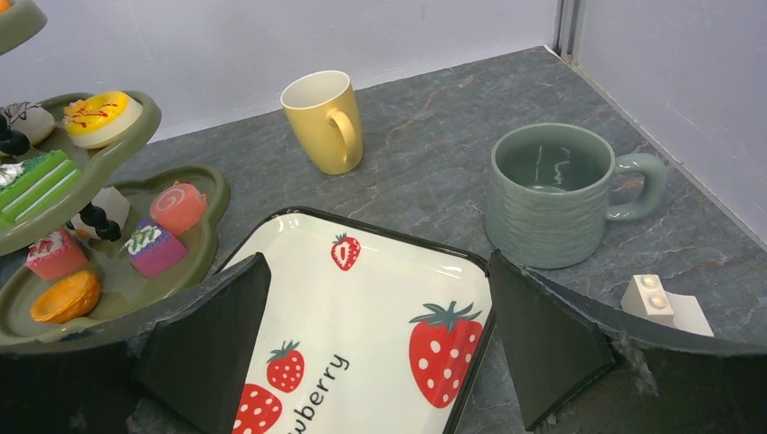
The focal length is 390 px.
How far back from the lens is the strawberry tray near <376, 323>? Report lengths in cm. Close to 32.8 cm.
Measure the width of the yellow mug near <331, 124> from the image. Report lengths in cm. It's about 7.3 cm across.
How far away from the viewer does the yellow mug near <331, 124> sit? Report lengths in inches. It's roughly 16.2 in from the lens.
